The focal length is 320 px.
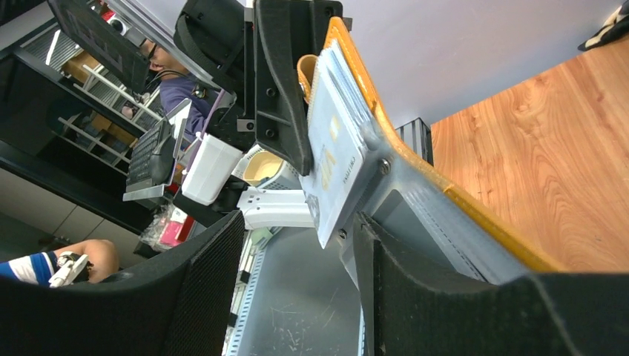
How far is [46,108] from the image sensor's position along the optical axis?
3523 millimetres

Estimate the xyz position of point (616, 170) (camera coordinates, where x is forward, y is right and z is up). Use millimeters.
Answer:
(392, 377, 7)

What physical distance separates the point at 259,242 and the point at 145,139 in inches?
15.49

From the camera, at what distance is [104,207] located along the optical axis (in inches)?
143.12

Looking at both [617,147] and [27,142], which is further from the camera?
[27,142]

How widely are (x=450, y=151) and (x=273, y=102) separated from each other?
473 mm

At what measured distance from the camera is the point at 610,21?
1.649ft

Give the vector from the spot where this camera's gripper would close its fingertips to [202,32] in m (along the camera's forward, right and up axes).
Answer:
(0.129, -0.089, 0.145)

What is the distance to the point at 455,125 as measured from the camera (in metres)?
0.63

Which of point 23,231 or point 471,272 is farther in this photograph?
point 23,231

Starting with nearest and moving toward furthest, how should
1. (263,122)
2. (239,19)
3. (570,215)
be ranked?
(263,122) → (239,19) → (570,215)

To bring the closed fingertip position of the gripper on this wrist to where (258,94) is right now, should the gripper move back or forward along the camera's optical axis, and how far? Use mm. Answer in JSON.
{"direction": "forward", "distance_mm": 74}

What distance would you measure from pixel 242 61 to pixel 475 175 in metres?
0.43

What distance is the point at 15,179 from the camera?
3.24m

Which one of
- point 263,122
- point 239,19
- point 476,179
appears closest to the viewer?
point 263,122

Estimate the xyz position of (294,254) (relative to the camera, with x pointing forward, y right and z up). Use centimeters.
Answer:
(76.4, -4.0, -18.7)

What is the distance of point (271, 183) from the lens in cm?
80.8

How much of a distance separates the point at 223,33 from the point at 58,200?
13.577 ft

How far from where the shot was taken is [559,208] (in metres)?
0.41

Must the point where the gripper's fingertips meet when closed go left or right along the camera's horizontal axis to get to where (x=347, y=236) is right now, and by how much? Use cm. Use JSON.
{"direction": "right", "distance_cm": 2.5}

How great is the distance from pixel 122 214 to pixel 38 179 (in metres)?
0.87

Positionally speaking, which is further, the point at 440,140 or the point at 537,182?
the point at 440,140

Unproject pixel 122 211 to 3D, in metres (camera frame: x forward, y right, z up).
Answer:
(3.754, -2.237, -0.424)

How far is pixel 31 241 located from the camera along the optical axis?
3.58m

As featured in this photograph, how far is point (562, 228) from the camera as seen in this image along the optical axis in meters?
0.40

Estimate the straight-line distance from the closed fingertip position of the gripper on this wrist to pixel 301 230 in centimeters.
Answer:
66.3

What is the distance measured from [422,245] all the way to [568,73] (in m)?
0.59
